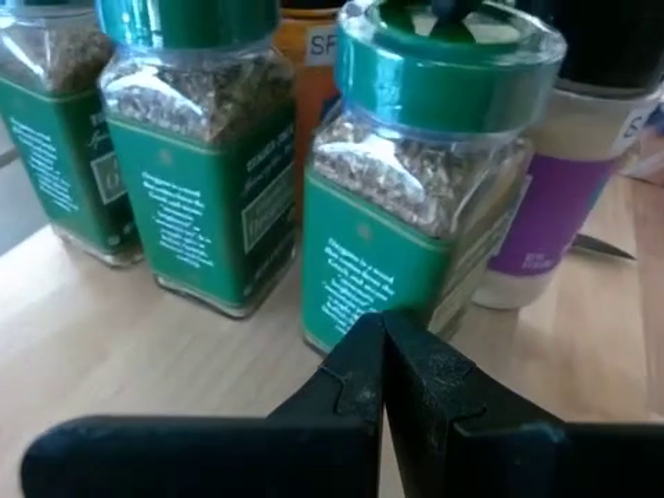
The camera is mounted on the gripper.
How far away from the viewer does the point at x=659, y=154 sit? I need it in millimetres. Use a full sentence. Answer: The distance between the lens and the point at x=659, y=154 is 313 millimetres.
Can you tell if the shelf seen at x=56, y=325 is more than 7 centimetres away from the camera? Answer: yes
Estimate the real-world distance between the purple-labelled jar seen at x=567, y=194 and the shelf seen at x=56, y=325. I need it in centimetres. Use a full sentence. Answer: The straight-line distance between the purple-labelled jar seen at x=567, y=194 and the shelf seen at x=56, y=325 is 17.5 centimetres.
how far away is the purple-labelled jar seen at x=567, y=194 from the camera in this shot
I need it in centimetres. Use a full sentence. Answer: The camera is separated from the purple-labelled jar seen at x=567, y=194 by 13.5 centimetres.
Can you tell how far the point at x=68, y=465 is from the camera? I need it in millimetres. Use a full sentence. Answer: The estimated depth of the point at x=68, y=465 from the camera is 35 millimetres.
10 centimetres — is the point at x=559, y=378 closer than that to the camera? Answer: no
